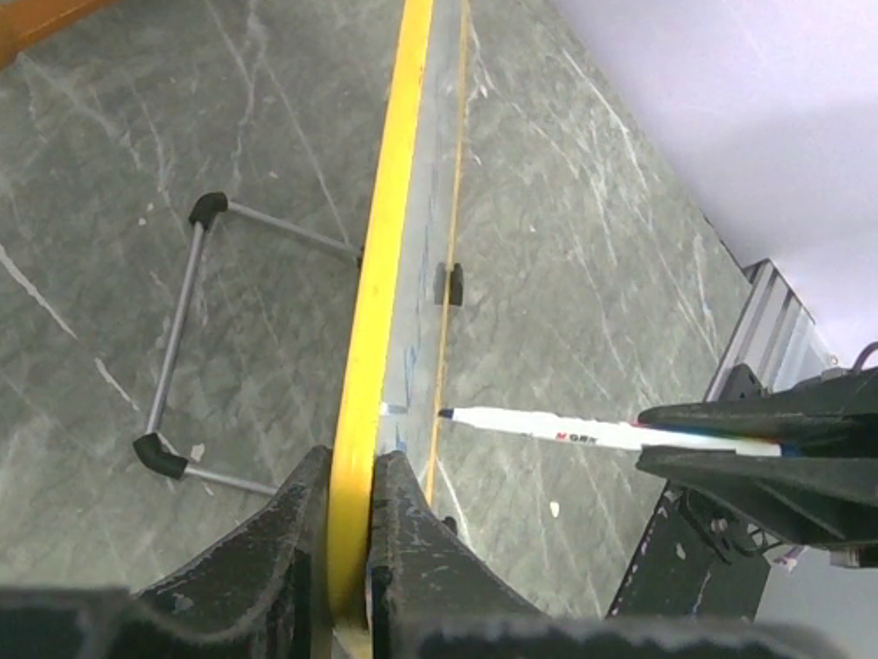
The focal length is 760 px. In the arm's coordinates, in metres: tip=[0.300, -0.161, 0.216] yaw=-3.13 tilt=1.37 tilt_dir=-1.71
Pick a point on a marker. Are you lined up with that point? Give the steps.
Marker: pixel (610, 435)
Going straight down, the gripper lands at: (81, 594)
Error right in the picture ≈ 0.136 m
Error up in the picture ≈ 0.048 m
Picture right, in the arm's axes = (cos(yaw), sin(yaw)) = (cos(-3.13), sin(-3.13)) = (-1.000, -0.012)
Picture up, in the arm's axes = (-sin(yaw), cos(yaw)) = (0.012, -1.000)
Move = error right × picture right + error up × picture up = 0.136 × (-1.000, -0.012) + 0.048 × (0.012, -1.000) = (-0.135, -0.050) m
Target = tip + move = (0.300, -0.161) + (-0.135, -0.050) = (0.165, -0.211) m
Length of the move = √((-0.135)² + (-0.050)²) = 0.144 m
Lined up (within 0.02 m)? 0.144 ≥ 0.02, so no
